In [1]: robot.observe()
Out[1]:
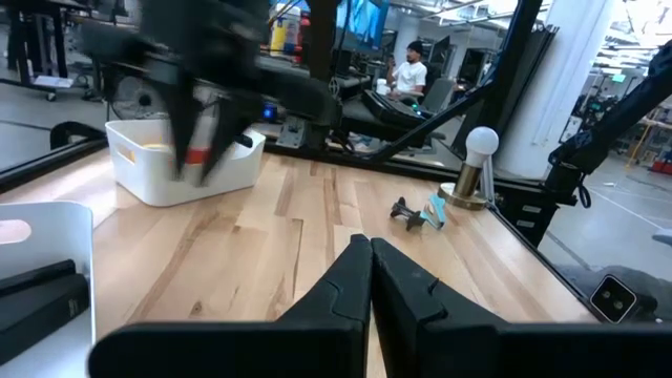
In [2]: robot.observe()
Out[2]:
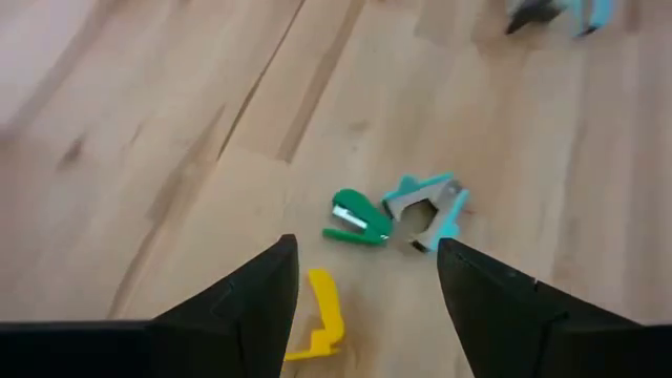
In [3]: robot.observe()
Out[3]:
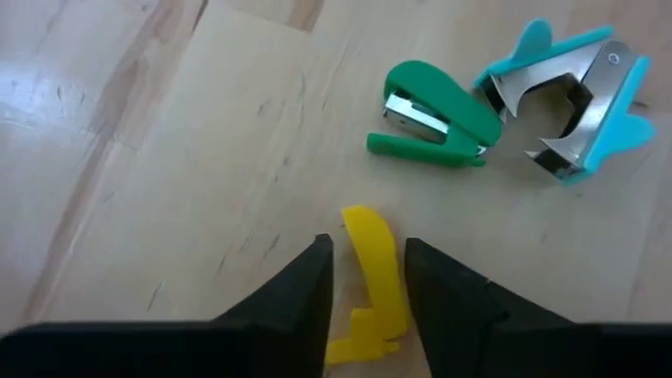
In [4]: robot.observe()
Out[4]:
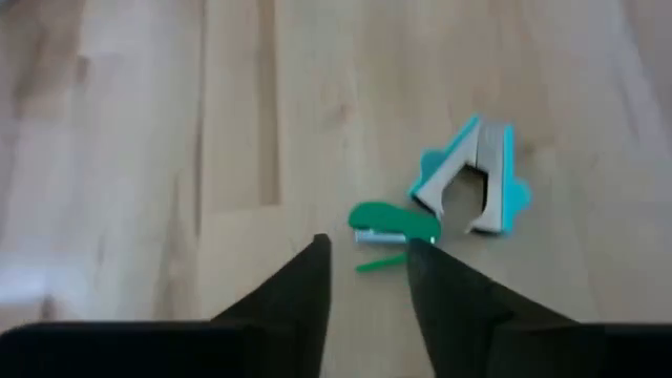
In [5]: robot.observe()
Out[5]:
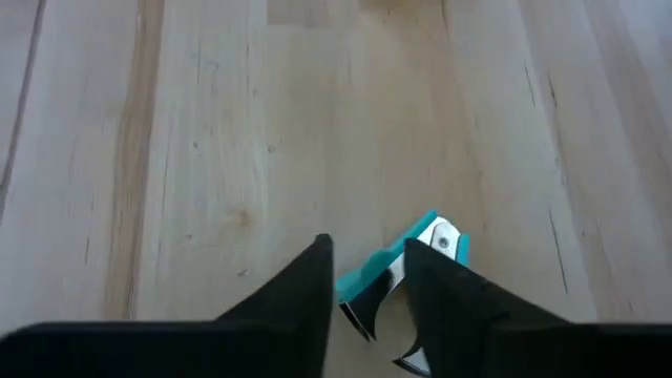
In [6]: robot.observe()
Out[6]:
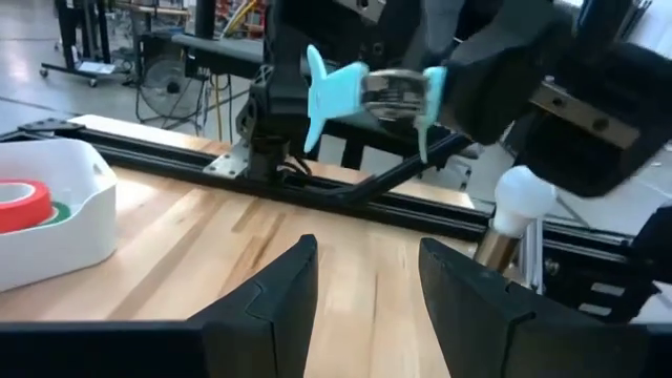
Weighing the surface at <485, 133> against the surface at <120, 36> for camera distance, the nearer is the surface at <485, 133>.
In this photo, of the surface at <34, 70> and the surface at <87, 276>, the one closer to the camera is the surface at <87, 276>.
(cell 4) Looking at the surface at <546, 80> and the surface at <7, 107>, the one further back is the surface at <7, 107>.
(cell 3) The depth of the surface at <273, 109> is 0.12 m.
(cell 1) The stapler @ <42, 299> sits 0.26 m from the camera.
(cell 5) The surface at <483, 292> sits 0.07 m from the camera.
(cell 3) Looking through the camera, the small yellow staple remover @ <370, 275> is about 0.11 m away.
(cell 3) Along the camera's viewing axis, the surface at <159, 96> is 0.13 m out.
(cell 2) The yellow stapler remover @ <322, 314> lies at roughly 0.21 m from the camera.
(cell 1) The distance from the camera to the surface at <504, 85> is 0.76 m.
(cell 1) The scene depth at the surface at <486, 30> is 3.70 m.
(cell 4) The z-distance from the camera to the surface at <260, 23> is 0.23 m.
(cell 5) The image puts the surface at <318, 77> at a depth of 0.15 m.
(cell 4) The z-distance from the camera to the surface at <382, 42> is 0.22 m.
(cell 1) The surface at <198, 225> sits 0.43 m from the camera.
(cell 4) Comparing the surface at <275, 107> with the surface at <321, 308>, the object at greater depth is the surface at <275, 107>.
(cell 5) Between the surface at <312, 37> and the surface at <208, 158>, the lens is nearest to the surface at <208, 158>.
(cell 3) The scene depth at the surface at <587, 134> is 0.10 m.
